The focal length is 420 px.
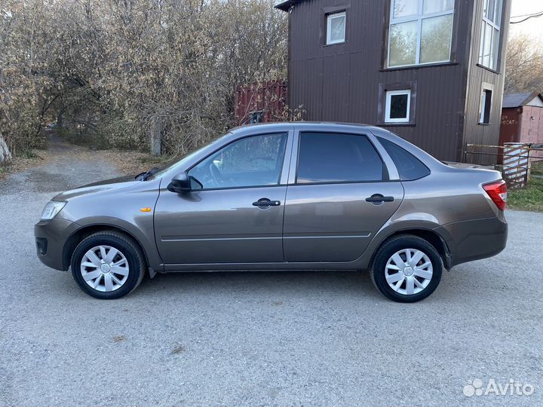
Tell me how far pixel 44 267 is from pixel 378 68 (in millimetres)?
10312

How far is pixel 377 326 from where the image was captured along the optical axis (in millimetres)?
3561

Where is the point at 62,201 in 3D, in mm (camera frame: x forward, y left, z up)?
(4125, 2060, 19)

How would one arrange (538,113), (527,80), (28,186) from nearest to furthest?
1. (28,186)
2. (538,113)
3. (527,80)

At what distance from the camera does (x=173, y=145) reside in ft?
44.7

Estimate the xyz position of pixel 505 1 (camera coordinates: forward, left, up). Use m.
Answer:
(12.54, -7.01, 6.04)

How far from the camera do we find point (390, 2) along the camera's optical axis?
11766 millimetres

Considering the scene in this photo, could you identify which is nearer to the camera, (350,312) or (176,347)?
(176,347)

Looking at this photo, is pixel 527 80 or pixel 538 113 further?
pixel 527 80

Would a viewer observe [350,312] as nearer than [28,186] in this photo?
Yes

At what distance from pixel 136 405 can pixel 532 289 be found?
4057 millimetres

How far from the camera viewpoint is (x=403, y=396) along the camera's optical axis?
8.70 ft

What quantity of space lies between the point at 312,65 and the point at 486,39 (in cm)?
506

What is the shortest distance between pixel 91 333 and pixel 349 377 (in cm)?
209

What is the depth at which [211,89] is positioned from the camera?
1262 cm

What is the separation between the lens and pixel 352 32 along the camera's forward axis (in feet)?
41.2

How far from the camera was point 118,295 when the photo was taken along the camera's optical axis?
4.06 meters

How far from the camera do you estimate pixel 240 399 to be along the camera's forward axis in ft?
8.59

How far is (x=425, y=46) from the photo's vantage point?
11422mm

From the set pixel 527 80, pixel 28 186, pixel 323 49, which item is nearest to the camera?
pixel 28 186

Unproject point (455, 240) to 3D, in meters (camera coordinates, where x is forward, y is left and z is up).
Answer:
(3.97, -1.74, -0.35)

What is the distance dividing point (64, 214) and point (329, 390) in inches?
114

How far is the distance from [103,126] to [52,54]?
6363 mm
